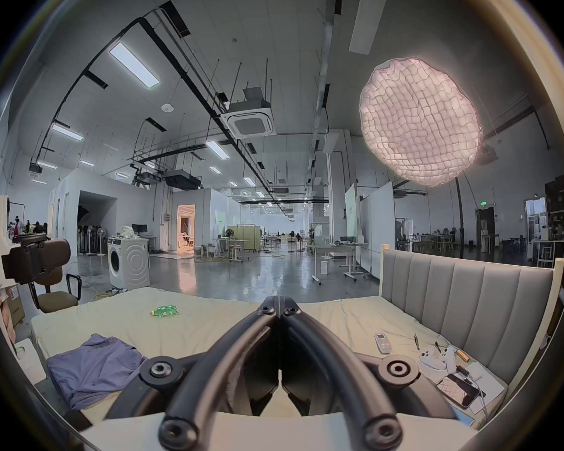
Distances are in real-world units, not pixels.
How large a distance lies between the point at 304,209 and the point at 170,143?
6837 millimetres

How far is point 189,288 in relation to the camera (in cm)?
277.4

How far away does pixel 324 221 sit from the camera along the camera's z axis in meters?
7.572

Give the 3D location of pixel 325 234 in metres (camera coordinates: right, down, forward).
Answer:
(1.891, 0.406, 7.372)

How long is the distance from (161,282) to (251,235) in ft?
15.347

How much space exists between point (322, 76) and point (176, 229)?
25.899 feet

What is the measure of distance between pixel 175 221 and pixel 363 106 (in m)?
8.225

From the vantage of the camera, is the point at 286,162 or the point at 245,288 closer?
the point at 245,288

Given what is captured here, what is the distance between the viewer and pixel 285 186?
27.387 feet

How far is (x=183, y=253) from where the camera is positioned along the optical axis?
680.9 centimetres

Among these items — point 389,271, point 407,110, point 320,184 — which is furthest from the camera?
point 320,184

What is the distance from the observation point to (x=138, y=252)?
7.115 ft

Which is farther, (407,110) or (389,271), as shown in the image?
(389,271)

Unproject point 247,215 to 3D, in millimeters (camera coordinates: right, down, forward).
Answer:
(-1571, -463, 7745)

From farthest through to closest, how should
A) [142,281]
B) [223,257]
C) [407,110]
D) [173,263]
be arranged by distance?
[223,257]
[173,263]
[142,281]
[407,110]

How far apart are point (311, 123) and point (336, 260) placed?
5115 millimetres

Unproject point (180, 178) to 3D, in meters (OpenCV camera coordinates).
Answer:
(-4.236, -1.967, 6.271)

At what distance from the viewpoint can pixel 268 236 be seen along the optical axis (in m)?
7.371

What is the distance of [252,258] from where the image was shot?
6488 mm

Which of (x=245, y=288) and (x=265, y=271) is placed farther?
(x=265, y=271)

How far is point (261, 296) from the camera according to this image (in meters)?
2.584

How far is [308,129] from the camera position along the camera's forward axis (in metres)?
6.183

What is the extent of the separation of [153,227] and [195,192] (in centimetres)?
253.5
